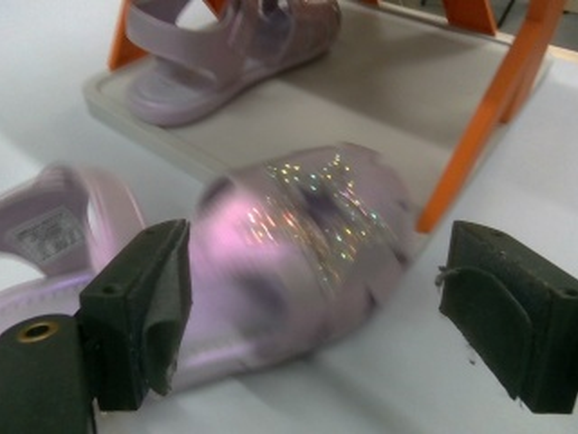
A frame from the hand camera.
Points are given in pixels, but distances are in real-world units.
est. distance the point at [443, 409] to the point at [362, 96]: 0.191m
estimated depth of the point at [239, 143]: 0.225m
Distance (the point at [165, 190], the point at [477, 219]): 0.162m
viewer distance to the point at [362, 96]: 0.260m
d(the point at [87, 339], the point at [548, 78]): 0.339m
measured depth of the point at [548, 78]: 0.289m
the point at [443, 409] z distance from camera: 0.139m
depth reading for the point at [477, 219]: 0.198m
